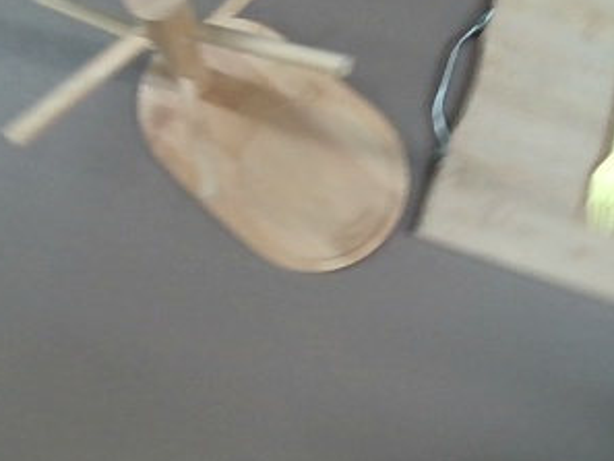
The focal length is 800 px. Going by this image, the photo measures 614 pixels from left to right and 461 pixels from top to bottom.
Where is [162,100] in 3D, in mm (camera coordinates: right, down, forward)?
(-107, -96, 586)

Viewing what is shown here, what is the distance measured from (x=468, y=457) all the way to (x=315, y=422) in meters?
0.122

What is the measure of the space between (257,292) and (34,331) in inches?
6.79

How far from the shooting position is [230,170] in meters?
0.595

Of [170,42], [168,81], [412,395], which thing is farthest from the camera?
[412,395]

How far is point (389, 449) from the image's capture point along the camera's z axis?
0.626 metres

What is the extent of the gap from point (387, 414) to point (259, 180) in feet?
0.673

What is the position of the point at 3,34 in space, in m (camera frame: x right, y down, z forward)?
(-0.228, -0.147, 0.584)

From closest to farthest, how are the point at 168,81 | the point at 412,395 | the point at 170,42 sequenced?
the point at 170,42 < the point at 168,81 < the point at 412,395

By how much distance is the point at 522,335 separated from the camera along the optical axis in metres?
0.629

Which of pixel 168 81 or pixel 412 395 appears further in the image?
pixel 412 395

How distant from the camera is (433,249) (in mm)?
619

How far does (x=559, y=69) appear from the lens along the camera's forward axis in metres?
0.601

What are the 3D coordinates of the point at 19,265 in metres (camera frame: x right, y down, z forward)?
(-0.218, 0.027, 0.595)

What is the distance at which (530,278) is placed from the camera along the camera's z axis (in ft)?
2.056

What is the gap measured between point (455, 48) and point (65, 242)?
32.9 centimetres

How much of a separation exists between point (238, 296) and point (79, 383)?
0.139 m

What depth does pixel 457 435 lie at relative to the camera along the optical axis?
2.067ft

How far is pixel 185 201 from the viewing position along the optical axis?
603 millimetres

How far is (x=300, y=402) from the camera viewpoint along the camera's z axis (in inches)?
24.36

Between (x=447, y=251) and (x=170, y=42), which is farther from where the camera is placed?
(x=447, y=251)

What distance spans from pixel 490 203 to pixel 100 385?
325mm
